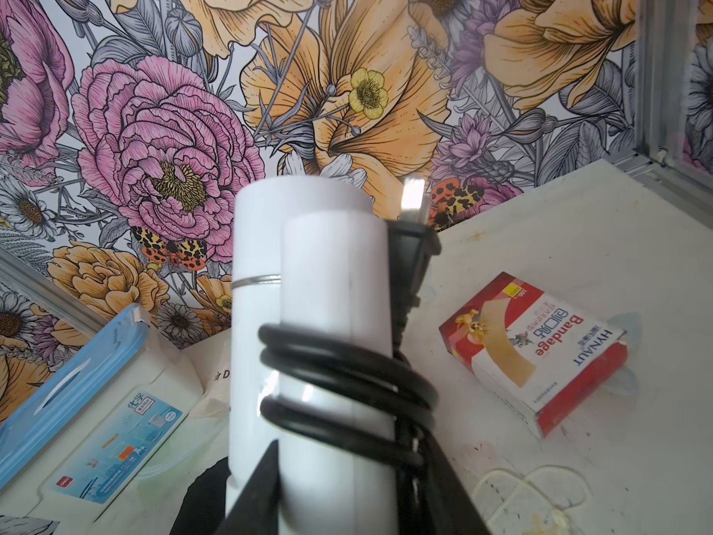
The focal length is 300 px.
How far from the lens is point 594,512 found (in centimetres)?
22.6

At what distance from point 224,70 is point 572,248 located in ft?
1.793

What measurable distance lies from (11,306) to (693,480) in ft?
3.569

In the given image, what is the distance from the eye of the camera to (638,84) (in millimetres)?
448

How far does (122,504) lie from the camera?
48.6 cm

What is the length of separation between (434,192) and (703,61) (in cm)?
34.4

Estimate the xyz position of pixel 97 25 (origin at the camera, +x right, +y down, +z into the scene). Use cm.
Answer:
(-36.6, -31.9, 42.5)

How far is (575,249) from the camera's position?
0.396m

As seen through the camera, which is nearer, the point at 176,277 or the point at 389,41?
the point at 389,41

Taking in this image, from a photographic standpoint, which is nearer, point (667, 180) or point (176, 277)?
point (667, 180)

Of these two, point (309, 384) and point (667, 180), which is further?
point (667, 180)

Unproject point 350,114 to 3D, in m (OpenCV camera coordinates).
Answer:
(-0.010, -0.226, 0.488)

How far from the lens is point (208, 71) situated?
1.504 ft

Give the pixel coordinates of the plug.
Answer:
(414, 203)

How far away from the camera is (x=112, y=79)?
1.521 ft

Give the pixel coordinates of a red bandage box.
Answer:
[534,352]

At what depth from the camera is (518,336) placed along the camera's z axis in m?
0.306

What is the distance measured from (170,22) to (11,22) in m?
0.221

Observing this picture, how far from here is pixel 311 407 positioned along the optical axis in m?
0.068
